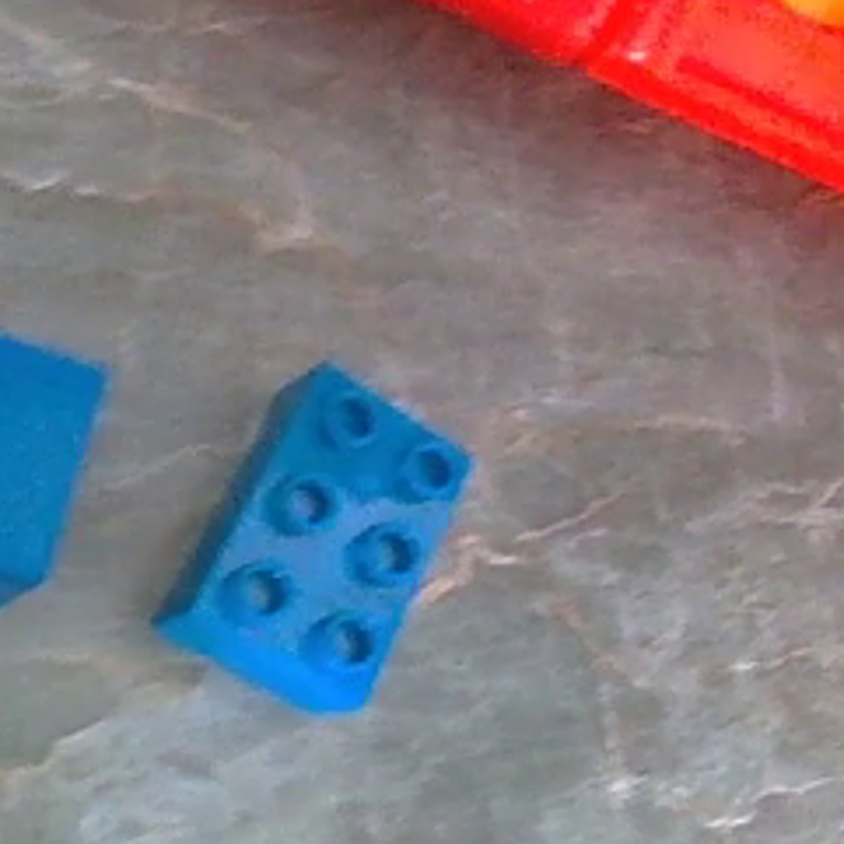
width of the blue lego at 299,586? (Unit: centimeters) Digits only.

3.3

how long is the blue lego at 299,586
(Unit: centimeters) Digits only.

4.9

